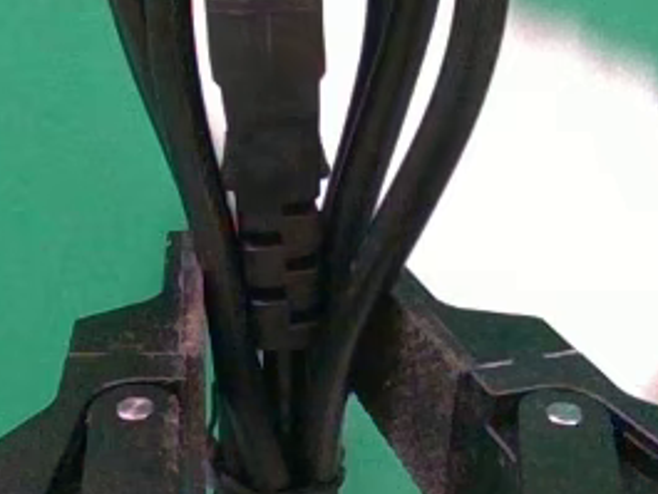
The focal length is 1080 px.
**Find the depth of the spot at pixel (1, 386).**
around 26.3 cm

**Any idea how far the spot at pixel (88, 182) is from the spot at pixel (621, 43)?**
around 12.2 cm

**Give me the depth of the spot at pixel (621, 43).**
around 23.3 cm

**Note to self: check how much farther the spot at pixel (78, 202) is from the camera than the spot at pixel (333, 256).**
around 10.9 cm

**How far into the scene is the spot at pixel (88, 182), counting from the camera?**
around 25.1 cm

**How far away from the viewer does the spot at pixel (552, 291) sit?**
around 24.0 cm

